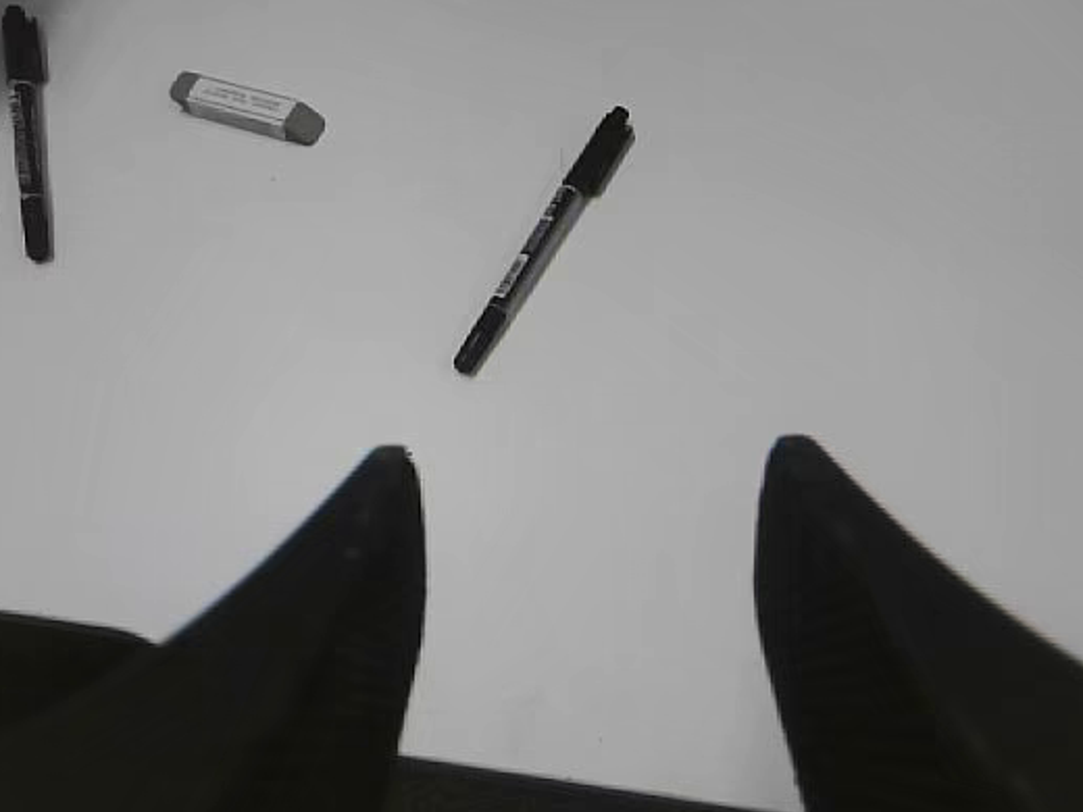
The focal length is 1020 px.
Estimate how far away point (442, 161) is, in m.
0.437
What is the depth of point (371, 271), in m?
0.408
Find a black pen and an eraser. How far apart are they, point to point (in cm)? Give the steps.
Black pen: pixel (605, 150), depth ≈ 42.9 cm
Eraser: pixel (280, 117), depth ≈ 43.4 cm
Offset in the image plane ≈ 13.8 cm
Depth offset = 43.4 − 42.9 = 0.5 cm
Distance = √(offset in the image plane² + depth offset²) = √(13.8² + 0.5²) = 13.8 cm
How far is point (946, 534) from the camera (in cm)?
35.8
